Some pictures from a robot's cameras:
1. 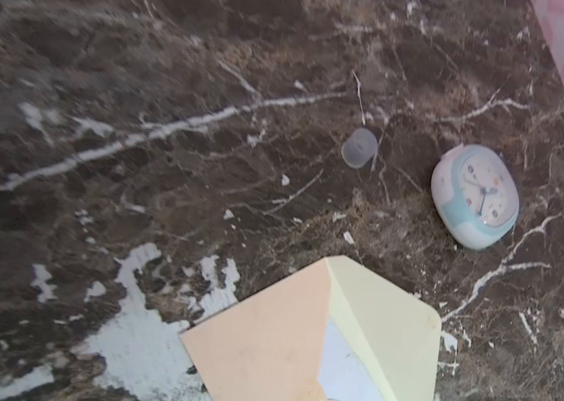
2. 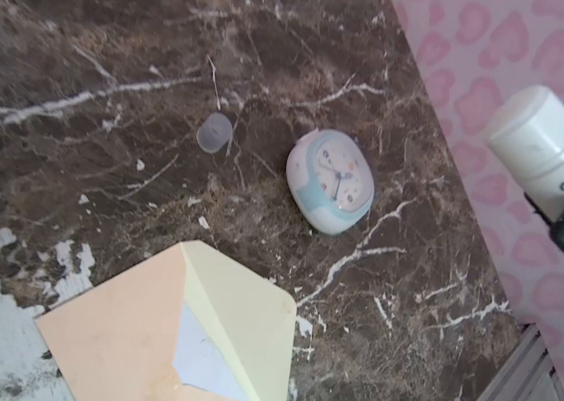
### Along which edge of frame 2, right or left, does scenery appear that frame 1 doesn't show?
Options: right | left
right

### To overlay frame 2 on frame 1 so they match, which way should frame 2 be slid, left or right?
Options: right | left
right

